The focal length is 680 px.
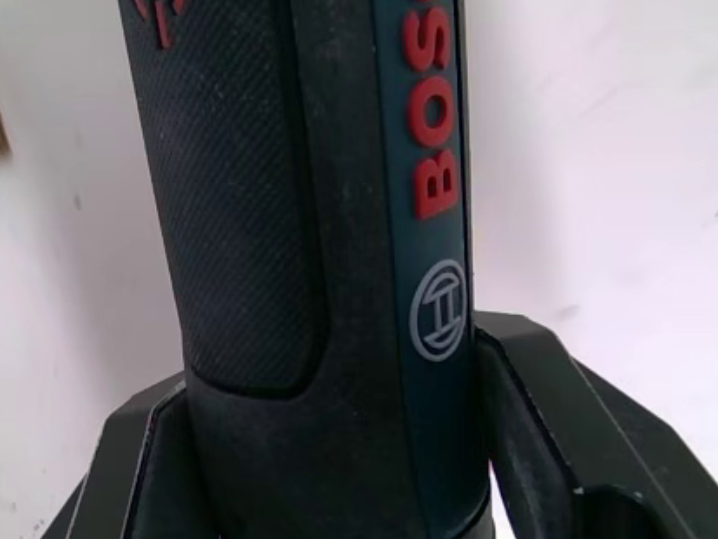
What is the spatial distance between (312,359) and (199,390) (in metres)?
0.017

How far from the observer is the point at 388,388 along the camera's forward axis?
72 millimetres

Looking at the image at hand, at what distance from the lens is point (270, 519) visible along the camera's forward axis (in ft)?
0.253

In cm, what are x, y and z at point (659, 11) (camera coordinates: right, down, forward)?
(4.5, -3.9, 11.0)

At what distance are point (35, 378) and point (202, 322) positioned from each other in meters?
0.103

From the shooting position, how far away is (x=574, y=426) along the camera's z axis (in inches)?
2.70

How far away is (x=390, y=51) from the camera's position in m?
0.065

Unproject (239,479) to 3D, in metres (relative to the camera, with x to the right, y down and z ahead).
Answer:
(-0.014, 0.024, 0.077)

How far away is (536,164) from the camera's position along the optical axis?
119 mm

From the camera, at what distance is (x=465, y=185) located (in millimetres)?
74

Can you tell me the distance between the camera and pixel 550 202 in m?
0.120

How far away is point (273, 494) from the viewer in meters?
0.076

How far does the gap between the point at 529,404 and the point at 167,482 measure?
4.0 centimetres

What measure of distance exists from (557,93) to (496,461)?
6.2 cm

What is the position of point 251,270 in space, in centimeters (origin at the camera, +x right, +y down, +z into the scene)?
(-1.1, 0.0, 6.8)

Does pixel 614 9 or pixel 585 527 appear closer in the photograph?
pixel 585 527

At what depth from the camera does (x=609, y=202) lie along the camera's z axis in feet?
0.388

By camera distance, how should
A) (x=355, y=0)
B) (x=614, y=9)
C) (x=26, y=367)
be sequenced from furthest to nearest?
(x=26, y=367), (x=614, y=9), (x=355, y=0)

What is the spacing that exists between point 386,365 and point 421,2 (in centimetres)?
3.5

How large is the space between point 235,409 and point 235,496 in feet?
0.040

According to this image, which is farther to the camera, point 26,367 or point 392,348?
point 26,367

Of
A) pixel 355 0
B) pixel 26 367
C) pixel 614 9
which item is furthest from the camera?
pixel 26 367

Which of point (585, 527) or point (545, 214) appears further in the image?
point (545, 214)
